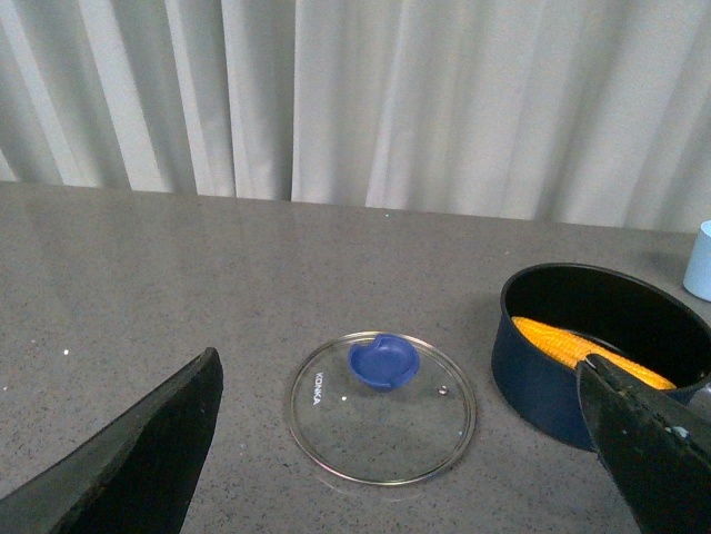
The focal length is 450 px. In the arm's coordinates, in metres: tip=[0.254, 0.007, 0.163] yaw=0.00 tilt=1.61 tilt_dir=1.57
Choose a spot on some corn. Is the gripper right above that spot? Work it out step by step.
Corn: pixel (567, 347)
Going straight down, the gripper lands: below the picture
Error right in the picture ~ 0.183 m
Error up in the picture ~ 0.230 m
Picture right, in the arm's axes = (cos(yaw), sin(yaw)) = (cos(0.00), sin(0.00)) = (1.000, 0.000)
Picture up, in the arm's axes = (-sin(yaw), cos(yaw)) = (0.000, 1.000)
Move = error right * picture right + error up * picture up = 0.183 * (1.000, 0.000) + 0.230 * (0.000, 1.000) = (0.183, 0.230) m
Goal = tip + move = (0.254, 0.007) + (0.183, 0.230) = (0.437, 0.237) m
Distance to move = sqrt(0.183**2 + 0.230**2) = 0.294 m
Lined up (within 0.02 m)? 0.294 >= 0.02, so no
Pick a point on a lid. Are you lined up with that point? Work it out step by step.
Lid: pixel (381, 408)
Going straight down, the gripper lands: below the picture
Error right in the picture ~ 0.023 m
Error up in the picture ~ 0.212 m
Picture right, in the arm's axes = (cos(yaw), sin(yaw)) = (cos(0.00), sin(0.00)) = (1.000, 0.000)
Picture up, in the arm's axes = (-sin(yaw), cos(yaw)) = (0.000, 1.000)
Move = error right * picture right + error up * picture up = 0.023 * (1.000, 0.000) + 0.212 * (0.000, 1.000) = (0.023, 0.212) m
Goal = tip + move = (0.254, 0.007) + (0.023, 0.212) = (0.277, 0.219) m
Distance to move = sqrt(0.023**2 + 0.212**2) = 0.213 m
Lined up (within 0.02 m)? 0.213 >= 0.02, so no
